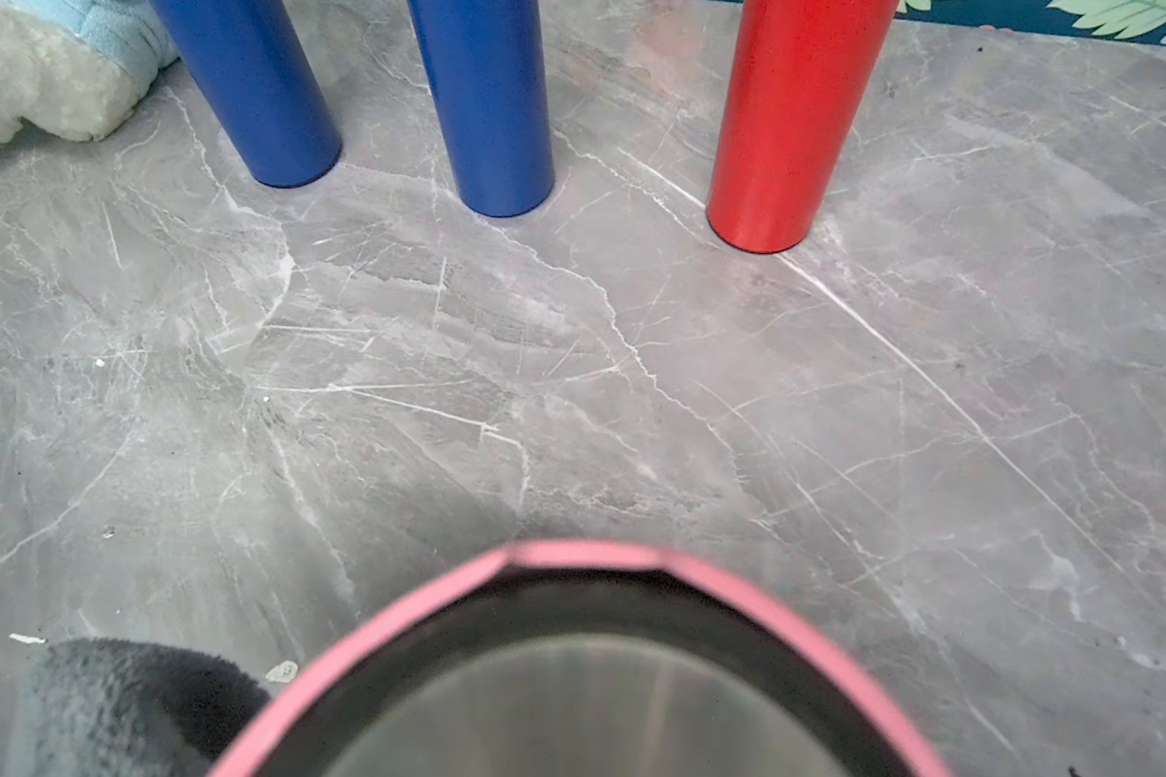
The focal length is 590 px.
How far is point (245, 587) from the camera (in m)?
0.280
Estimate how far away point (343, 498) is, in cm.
29.8
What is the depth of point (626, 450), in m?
0.302
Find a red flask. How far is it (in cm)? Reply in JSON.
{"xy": [803, 65], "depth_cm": 24.6}
